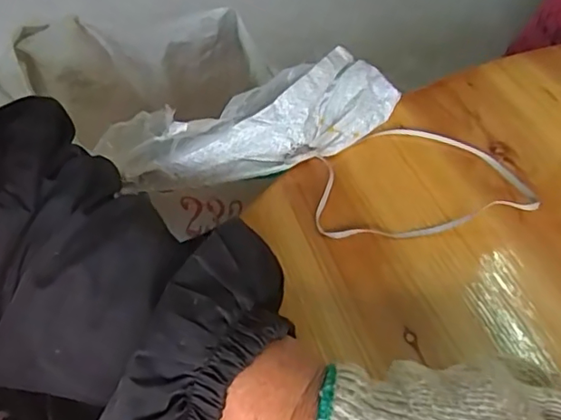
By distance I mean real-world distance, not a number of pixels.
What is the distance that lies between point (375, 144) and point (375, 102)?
1.46 inches

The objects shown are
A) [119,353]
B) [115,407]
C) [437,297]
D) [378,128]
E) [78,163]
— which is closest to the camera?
[115,407]

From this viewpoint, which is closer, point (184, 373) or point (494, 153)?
point (184, 373)

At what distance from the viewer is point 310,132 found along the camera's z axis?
414 mm

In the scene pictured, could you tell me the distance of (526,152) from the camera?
1.433 feet

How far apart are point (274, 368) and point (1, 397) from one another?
0.253 m

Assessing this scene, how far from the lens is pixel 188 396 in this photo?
0.819ft

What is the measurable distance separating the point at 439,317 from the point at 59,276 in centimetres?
22.0

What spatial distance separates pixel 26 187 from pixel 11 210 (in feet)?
0.046

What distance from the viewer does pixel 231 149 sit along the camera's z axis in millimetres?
401

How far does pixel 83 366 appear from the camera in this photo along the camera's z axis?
273 mm

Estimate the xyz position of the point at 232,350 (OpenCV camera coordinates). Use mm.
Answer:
(-22, 64, 253)

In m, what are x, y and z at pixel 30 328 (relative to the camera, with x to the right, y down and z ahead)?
(-0.125, 0.059, 0.273)

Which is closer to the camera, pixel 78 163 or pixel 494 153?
pixel 78 163

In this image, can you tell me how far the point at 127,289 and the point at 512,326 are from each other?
0.230 m

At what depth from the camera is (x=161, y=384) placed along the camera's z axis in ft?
0.770

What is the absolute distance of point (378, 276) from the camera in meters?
0.361

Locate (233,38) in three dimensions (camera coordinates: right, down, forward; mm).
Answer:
(-56, -206, 654)

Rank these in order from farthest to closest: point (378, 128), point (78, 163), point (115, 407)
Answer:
point (378, 128) → point (78, 163) → point (115, 407)

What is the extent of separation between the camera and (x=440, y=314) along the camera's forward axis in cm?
34.4

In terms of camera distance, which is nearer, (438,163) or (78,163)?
(78,163)

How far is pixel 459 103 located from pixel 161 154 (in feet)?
0.844

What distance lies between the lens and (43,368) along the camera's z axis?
0.278 metres
